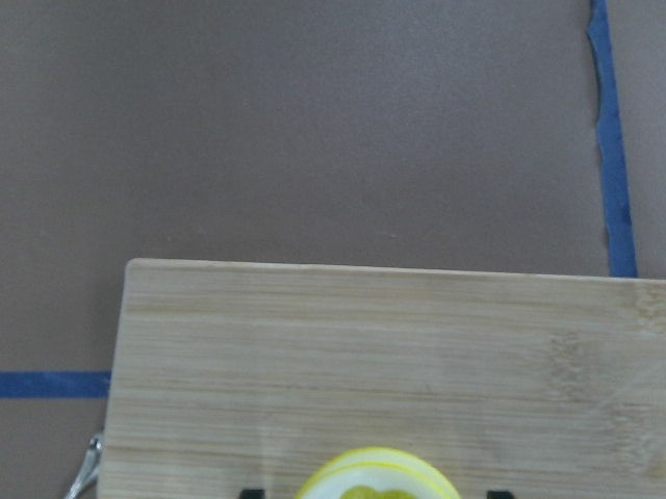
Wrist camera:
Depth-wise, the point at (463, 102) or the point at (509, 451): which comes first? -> the point at (509, 451)
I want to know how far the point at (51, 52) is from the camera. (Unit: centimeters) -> 21.0 centimetres
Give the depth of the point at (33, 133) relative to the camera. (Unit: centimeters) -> 20.4 centimetres
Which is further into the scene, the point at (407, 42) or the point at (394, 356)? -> the point at (407, 42)
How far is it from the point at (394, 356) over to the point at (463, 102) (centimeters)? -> 10.8 centimetres
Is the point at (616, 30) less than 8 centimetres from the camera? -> no
